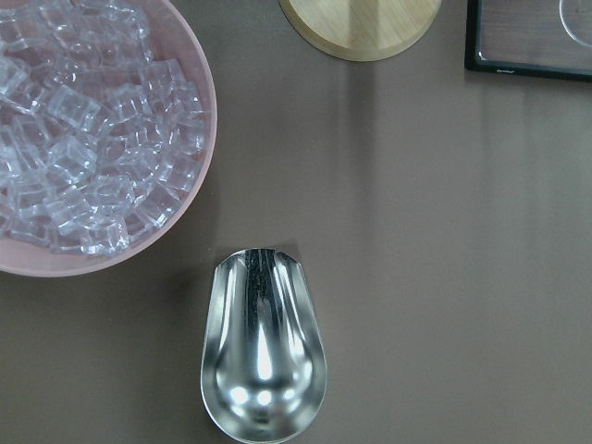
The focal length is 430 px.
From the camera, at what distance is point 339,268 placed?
0.376m

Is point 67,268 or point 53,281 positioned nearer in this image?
point 67,268

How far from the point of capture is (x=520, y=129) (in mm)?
392

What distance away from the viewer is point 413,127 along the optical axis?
1.253ft

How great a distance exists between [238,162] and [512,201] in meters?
0.252

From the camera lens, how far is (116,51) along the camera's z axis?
30.9 centimetres

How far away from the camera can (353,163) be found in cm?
37.6

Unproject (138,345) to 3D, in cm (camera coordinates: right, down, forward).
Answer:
(-13.3, 10.5, 35.8)

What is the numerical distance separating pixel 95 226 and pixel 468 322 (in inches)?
12.63

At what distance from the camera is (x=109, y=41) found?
0.304 meters

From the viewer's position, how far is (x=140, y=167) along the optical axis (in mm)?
300

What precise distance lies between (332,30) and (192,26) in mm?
118

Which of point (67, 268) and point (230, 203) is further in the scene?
point (230, 203)

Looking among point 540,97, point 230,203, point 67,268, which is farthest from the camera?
point 540,97

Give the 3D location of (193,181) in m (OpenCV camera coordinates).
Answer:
(-0.066, -0.025, 0.275)

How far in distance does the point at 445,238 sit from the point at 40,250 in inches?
12.61

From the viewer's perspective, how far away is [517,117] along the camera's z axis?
39.2cm

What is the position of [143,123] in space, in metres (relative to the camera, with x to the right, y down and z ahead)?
(-0.111, -0.070, 0.310)

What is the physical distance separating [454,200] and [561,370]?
0.626ft

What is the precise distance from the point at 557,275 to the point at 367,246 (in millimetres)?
183

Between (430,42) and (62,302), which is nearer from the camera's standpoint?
(62,302)

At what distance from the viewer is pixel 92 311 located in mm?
354

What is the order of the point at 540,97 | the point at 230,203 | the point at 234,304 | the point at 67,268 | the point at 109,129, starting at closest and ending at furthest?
1. the point at 67,268
2. the point at 109,129
3. the point at 234,304
4. the point at 230,203
5. the point at 540,97
